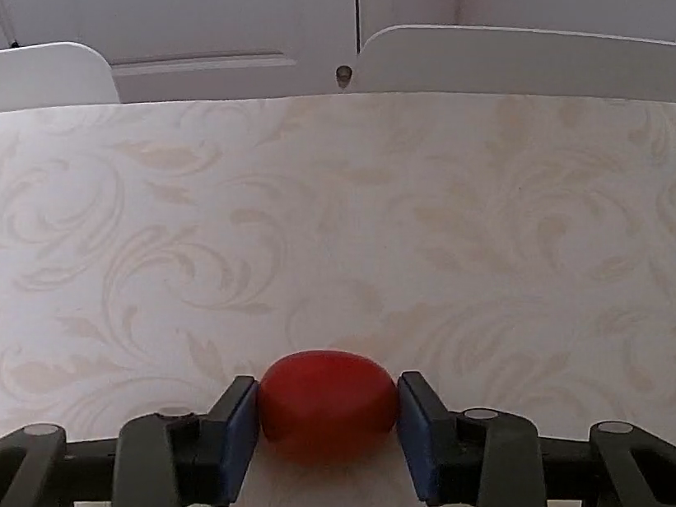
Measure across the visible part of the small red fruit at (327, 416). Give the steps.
True size ~ 2.8 cm
Edge pixels: (327, 350), (327, 465)
Apparent size = 465 - 350 = 115 px
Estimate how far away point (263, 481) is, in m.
0.156
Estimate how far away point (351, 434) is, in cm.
13.7
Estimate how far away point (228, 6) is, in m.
1.147
